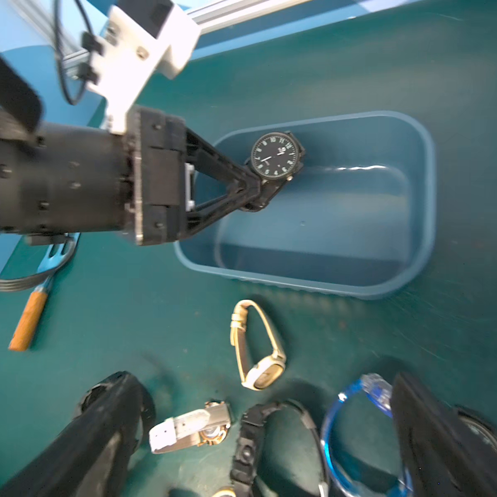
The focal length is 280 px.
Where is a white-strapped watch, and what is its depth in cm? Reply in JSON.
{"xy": [188, 430], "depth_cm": 22.6}
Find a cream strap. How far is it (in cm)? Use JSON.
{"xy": [256, 339], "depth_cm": 29.1}
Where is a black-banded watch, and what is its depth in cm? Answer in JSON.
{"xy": [274, 443], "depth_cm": 24.5}
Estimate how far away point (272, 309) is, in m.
0.297
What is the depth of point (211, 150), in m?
0.177
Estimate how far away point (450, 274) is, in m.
0.244
